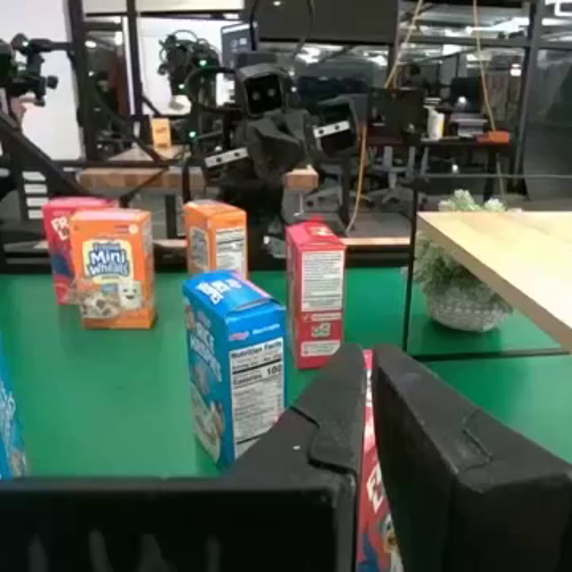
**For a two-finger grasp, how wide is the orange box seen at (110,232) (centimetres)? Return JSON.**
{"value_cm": 7.9}

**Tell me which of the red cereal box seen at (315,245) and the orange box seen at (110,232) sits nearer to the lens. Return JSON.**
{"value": "red cereal box"}

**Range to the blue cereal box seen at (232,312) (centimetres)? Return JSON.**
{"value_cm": 28.9}

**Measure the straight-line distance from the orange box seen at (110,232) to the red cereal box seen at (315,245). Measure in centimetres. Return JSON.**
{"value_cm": 23.0}

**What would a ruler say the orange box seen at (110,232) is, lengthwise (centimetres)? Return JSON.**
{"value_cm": 12.7}

